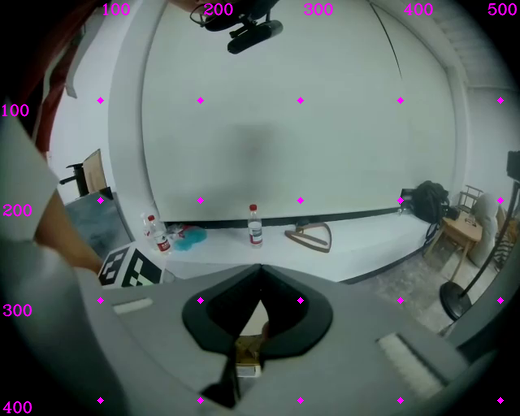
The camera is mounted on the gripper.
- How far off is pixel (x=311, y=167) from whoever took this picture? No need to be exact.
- Somewhere near 22 inches.
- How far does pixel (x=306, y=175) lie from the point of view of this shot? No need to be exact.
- I'd estimate 23 inches.
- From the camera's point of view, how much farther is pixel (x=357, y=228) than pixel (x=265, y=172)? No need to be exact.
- Something like 4 inches.
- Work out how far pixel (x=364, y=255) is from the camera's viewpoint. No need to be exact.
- Around 20 inches.
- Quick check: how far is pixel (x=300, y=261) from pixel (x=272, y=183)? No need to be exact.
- Estimated: 16 inches.
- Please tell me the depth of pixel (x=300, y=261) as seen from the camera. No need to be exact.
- It's roughly 20 inches from the lens.
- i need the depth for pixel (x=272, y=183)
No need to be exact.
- Its depth is about 23 inches.
